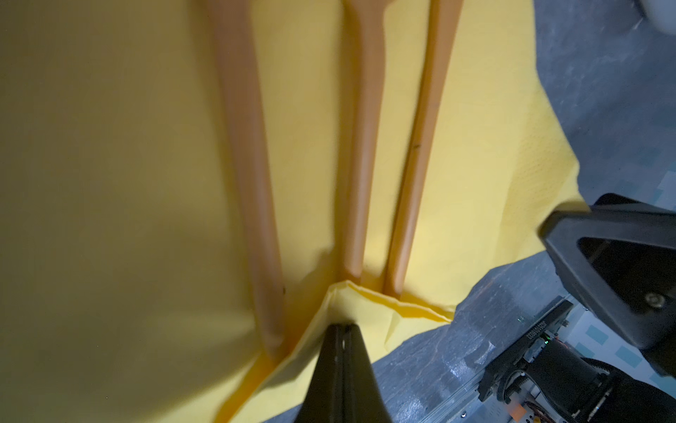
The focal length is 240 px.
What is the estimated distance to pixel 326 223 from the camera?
0.076m

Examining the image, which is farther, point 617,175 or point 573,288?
point 617,175

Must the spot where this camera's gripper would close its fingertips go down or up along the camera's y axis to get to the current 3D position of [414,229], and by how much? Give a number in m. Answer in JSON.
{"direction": "up", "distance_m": 0.042}

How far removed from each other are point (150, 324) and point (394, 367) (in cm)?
14.1

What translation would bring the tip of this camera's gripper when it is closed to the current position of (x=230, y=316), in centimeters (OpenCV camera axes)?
(-3.4, -1.9, -2.2)

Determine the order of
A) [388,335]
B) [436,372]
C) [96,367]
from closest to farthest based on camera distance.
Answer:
[96,367]
[388,335]
[436,372]

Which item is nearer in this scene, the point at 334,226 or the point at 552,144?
the point at 334,226

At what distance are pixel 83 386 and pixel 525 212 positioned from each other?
0.176m

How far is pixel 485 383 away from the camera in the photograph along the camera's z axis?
0.291 m

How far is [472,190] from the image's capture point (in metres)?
0.105

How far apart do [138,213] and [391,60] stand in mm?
70

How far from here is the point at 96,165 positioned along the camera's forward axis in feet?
0.149

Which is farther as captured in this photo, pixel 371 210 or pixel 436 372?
pixel 436 372

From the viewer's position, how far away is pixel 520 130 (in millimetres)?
104

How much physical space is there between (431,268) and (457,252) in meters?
0.017

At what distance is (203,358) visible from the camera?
0.243 feet

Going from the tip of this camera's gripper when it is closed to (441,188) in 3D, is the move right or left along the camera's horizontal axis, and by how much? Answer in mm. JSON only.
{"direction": "right", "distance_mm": 41}

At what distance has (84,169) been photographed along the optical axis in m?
0.045

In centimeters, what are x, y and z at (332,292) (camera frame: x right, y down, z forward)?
(-0.3, 2.7, 7.9)

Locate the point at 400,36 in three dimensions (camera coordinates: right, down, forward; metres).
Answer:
(0.015, -0.041, 0.062)

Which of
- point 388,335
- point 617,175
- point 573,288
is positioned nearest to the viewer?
point 388,335

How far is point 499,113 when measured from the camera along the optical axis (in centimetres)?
9.3

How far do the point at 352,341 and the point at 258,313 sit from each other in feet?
0.108

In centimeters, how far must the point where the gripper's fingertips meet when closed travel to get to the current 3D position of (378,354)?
2.9

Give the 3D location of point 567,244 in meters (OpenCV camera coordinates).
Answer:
(0.112, 0.019, 0.118)

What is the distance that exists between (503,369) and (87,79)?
409 mm

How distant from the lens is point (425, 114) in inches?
2.92
